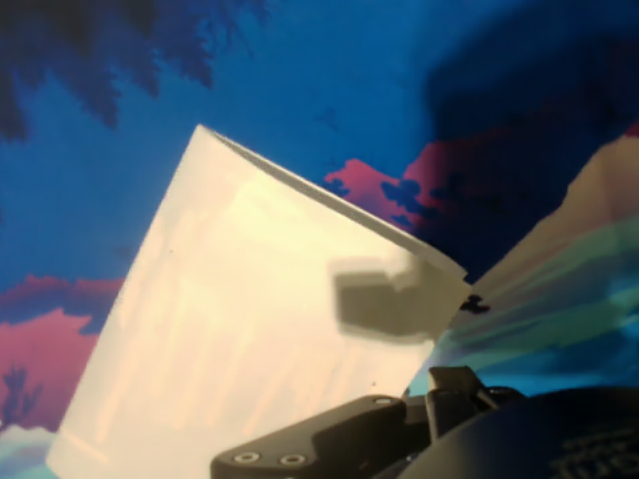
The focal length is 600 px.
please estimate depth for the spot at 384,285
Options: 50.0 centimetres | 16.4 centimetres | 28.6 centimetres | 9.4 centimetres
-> 28.6 centimetres
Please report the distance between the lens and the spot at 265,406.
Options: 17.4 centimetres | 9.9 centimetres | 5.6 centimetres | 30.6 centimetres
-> 30.6 centimetres
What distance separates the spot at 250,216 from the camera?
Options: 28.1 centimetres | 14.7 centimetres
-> 28.1 centimetres
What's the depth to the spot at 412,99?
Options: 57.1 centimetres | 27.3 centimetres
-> 27.3 centimetres
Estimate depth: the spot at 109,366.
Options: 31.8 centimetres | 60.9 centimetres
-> 31.8 centimetres
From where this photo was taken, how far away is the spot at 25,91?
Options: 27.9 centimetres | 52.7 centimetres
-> 27.9 centimetres
